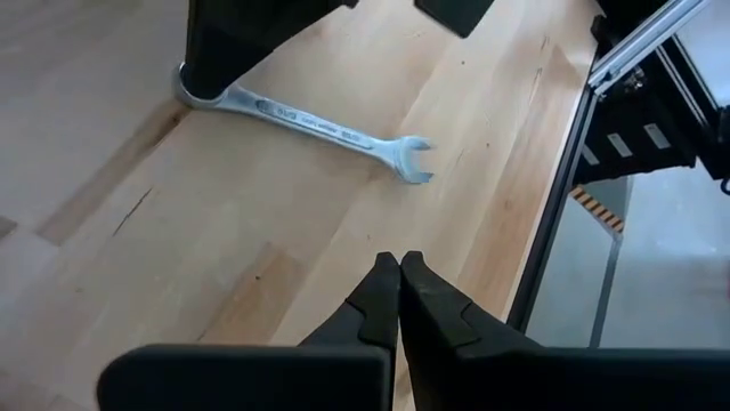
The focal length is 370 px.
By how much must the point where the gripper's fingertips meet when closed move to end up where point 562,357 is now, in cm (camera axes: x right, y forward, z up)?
(0.9, -7.4, 0.5)

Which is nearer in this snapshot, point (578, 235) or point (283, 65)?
point (283, 65)

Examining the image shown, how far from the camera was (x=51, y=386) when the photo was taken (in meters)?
0.131

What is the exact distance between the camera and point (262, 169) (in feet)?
0.593

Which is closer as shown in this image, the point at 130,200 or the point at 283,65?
the point at 130,200

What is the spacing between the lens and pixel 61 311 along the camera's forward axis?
13.5 centimetres

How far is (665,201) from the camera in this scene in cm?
229.4

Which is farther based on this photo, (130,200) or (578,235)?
(578,235)

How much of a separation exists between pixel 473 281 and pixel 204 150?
0.179 meters

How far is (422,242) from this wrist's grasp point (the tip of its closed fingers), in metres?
0.118

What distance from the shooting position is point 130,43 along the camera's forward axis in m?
0.158

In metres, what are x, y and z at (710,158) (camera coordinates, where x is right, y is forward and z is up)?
(0.440, 0.470, 0.066)

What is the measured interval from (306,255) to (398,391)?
0.092 metres

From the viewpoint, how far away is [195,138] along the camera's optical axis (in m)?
0.167

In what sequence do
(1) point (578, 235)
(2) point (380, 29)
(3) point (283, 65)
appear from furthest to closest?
1. (1) point (578, 235)
2. (2) point (380, 29)
3. (3) point (283, 65)

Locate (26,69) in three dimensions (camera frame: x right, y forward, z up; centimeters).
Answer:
(-13.0, 13.9, 5.3)

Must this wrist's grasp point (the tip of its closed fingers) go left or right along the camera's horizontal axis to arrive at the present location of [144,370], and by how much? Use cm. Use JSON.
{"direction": "left", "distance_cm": 3.2}

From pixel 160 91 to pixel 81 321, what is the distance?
9.8 cm

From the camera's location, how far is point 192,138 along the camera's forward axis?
0.166 metres

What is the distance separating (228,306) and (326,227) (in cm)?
6.1

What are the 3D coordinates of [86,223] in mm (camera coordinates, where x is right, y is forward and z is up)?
(-110, 142, -5)

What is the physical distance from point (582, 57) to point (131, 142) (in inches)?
15.34

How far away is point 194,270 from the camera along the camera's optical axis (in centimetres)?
16.0

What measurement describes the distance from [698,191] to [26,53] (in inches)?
135.94

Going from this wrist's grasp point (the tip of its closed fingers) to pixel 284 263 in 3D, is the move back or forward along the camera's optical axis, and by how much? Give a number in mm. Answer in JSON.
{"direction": "forward", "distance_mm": 71}

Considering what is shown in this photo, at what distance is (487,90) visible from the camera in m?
0.277

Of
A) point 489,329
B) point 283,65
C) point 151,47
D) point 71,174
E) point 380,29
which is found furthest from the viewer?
point 380,29
